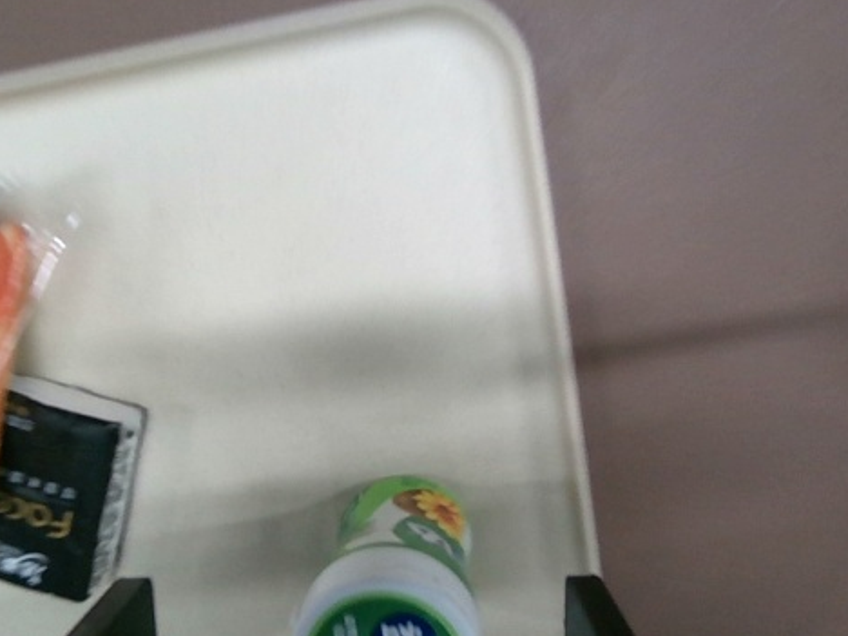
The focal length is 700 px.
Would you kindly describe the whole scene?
A pale, cream-coloured tray with a raised rim and rounded corner sits on a brownish surface. In it are a white-capped container with a green label showing a yellow flower, a black packet with gold lettering, and part of an orange item in clear plastic at the left edge. Two dark gripper fingertips are visible at the bottom of the view.

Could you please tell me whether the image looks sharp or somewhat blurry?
Somewhat blurry

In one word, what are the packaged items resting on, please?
Tray

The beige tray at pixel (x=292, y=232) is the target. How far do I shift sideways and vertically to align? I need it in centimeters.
To face the beige tray at pixel (x=292, y=232) head-on, the hand should translate 3.4 centimetres left and 8.0 centimetres up.

